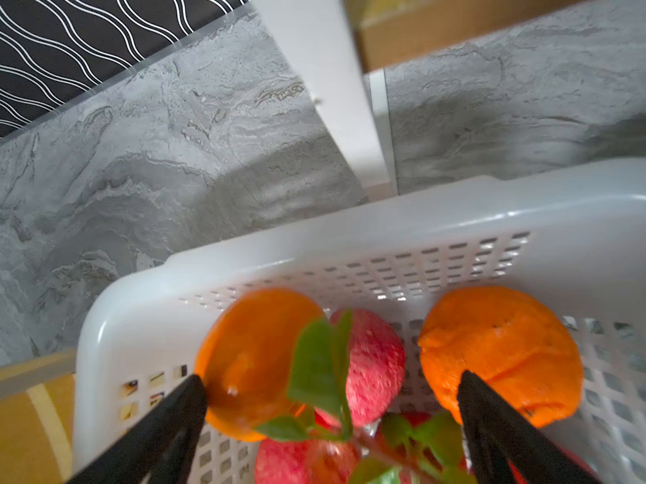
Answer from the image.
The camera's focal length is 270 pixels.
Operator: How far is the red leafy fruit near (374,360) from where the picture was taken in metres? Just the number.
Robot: 0.142
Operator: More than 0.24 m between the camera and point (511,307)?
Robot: No.
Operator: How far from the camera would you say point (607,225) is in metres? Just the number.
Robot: 0.080
